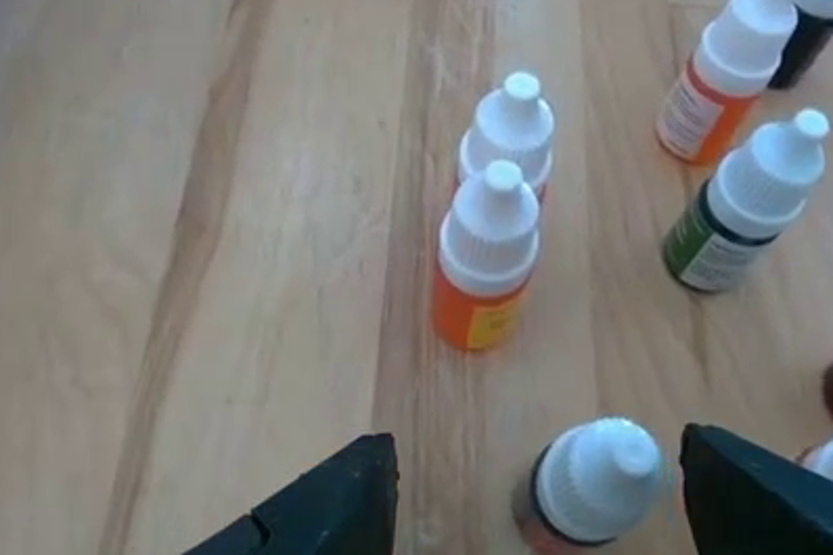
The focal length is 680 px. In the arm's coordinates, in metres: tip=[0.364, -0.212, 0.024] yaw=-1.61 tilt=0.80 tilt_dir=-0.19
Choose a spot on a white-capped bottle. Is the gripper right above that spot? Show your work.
White-capped bottle: at (587, 482)
Spot straight below the gripper: (534, 446)
Error right in the image: about 0.005 m
Error up in the image: about -0.008 m
Image right, in the arm's axes = (cos(yaw), sin(yaw)) = (cos(-1.61), sin(-1.61)) = (-0.039, -0.999)
Image up, in the arm's axes = (-sin(yaw), cos(yaw)) = (0.999, -0.039)
Move = error right * image right + error up * image up = 0.005 * (-0.039, -0.999) + (-0.008) * (0.999, -0.039) = (-0.008, -0.005) m
Target = tip + move = (0.364, -0.212) + (-0.008, -0.005) = (0.356, -0.217) m
Distance to move = sqrt((-0.008)^2 + (-0.005)^2) = 0.009 m
Lined up (within 0.02 m)? 0.009 < 0.02, so yes
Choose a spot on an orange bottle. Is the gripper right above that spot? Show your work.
Orange bottle: at (484, 258)
Spot straight below the gripper: (534, 446)
Error right in the image: about -0.008 m
Error up in the image: about 0.031 m
Image right, in the arm's axes = (cos(yaw), sin(yaw)) = (cos(-1.61), sin(-1.61)) = (-0.039, -0.999)
Image up, in the arm's axes = (-sin(yaw), cos(yaw)) = (0.999, -0.039)
Move = error right * image right + error up * image up = -0.008 * (-0.039, -0.999) + 0.031 * (0.999, -0.039) = (0.031, 0.007) m
Target = tip + move = (0.364, -0.212) + (0.031, 0.007) = (0.395, -0.205) m
Distance to move = sqrt(0.031^2 + 0.007^2) = 0.032 m
Lined up (within 0.02 m)? 0.032 >= 0.02, so no
